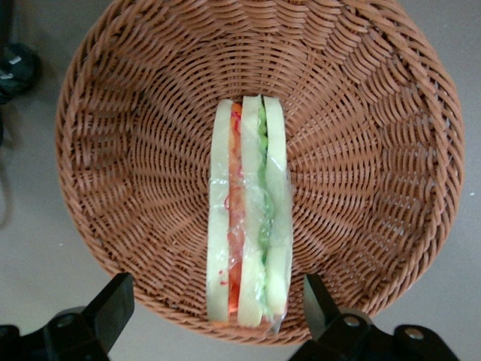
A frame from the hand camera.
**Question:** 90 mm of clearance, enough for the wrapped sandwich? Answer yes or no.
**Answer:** Yes

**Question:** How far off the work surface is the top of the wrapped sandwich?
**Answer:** It reaches 126 mm.

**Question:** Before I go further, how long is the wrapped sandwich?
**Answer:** Around 149 mm long.

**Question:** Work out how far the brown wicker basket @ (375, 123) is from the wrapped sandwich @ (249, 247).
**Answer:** They're about 140 mm apart.

